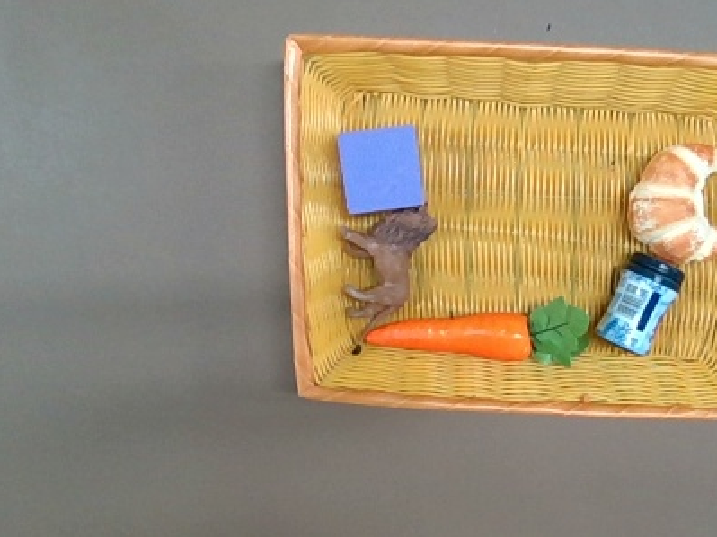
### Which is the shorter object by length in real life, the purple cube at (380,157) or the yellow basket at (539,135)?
the purple cube

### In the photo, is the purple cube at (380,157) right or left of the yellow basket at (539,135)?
left

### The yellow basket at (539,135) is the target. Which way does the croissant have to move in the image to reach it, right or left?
left

